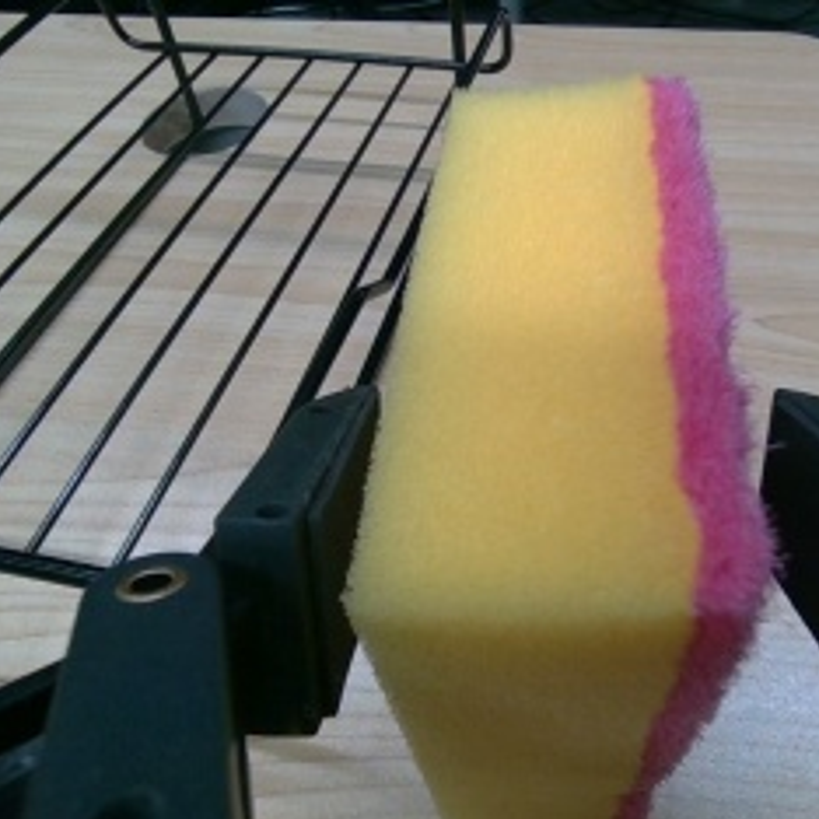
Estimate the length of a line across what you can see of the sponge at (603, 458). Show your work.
Physical span: about 2.6 cm
Endpoints: (376, 458), (747, 458)
Span in pixels = 747 - 376 = 371 px
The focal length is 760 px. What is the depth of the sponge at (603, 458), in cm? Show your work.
Distance from the camera = focal length * physical span / span in pixels = 760 * 2.6 / 371 = 5.3 cm
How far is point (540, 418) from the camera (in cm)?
6.0
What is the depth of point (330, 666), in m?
0.08
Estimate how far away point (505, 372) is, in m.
0.06
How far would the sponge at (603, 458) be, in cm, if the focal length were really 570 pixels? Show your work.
Distance from the camera = focal length * physical span / span in pixels = 570 * 2.6 / 371 = 4.0 cm
